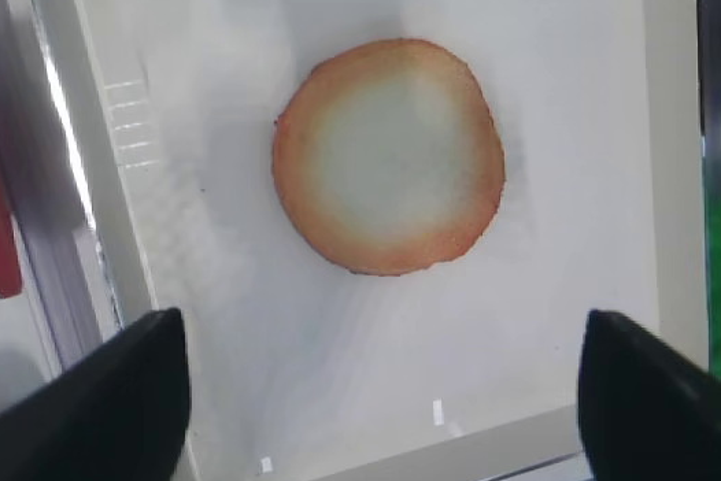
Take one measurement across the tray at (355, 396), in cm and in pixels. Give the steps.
Physical size ~ 25.7 cm
Edges: (94, 212), (700, 192)
Apparent size = sqrt((700 - 94)**2 + (212 - 192)**2) = 606 px
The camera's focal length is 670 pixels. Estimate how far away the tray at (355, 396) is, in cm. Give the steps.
Distance from the camera = focal length * physical size / apparent size = 670 * 25.7 / 606 = 28.4 cm
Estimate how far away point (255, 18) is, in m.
0.257
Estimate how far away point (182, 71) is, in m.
0.256
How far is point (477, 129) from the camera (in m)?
0.270
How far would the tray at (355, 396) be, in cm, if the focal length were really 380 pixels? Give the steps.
Distance from the camera = focal length * physical size / apparent size = 380 * 25.7 / 606 = 16.1 cm
